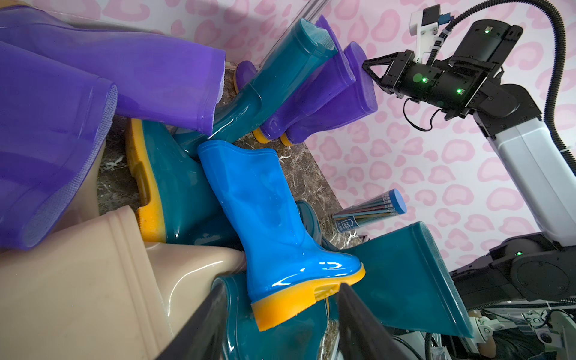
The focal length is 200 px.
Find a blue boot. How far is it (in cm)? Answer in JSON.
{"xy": [297, 273], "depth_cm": 25.5}
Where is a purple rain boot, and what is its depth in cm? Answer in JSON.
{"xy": [355, 103], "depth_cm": 47.2}
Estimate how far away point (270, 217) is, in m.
0.302
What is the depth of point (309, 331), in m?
0.314
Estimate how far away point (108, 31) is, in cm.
27.4
